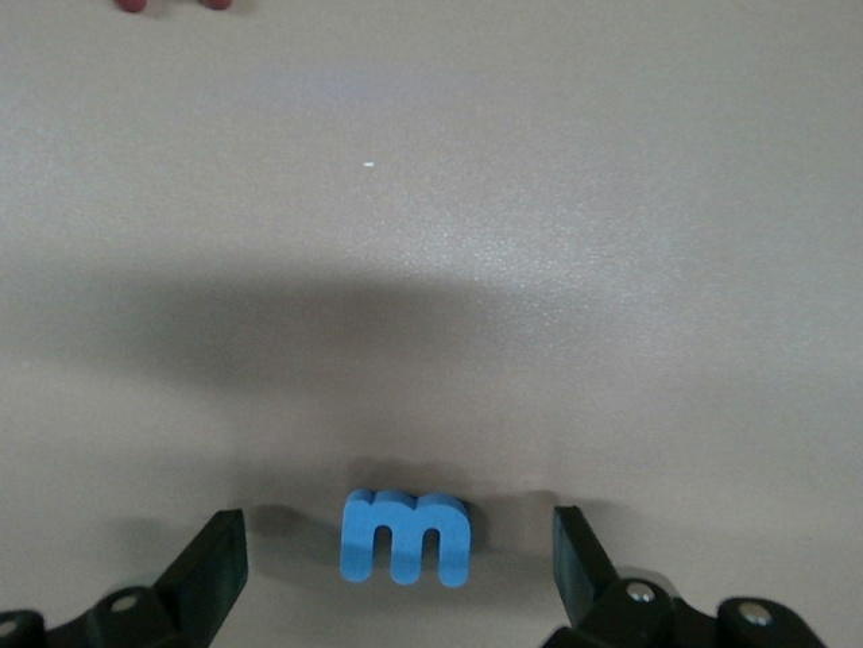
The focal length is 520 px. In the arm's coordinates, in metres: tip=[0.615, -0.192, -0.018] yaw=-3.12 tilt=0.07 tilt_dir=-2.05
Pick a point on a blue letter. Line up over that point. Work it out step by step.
Blue letter: pixel (403, 536)
Spot straight below the gripper: (400, 516)
Gap right in the image ~ 0.001 m
Gap up in the image ~ 0.004 m
Image right, in the arm's axes = (cos(yaw), sin(yaw)) = (cos(-3.12), sin(-3.12)) = (-1.000, -0.022)
Image up, in the arm's axes = (-sin(yaw), cos(yaw)) = (0.022, -1.000)
Move = gap right * image right + gap up * image up = 0.001 * (-1.000, -0.022) + 0.004 * (0.022, -1.000) = (-0.001, -0.004) m
Target = tip + move = (0.615, -0.192) + (-0.001, -0.004) = (0.614, -0.196) m
Length of the move = sqrt((-0.001)**2 + (-0.004)**2) = 0.004 m
Lined up before moving (within 0.02 m)? 0.004 < 0.02, so yes
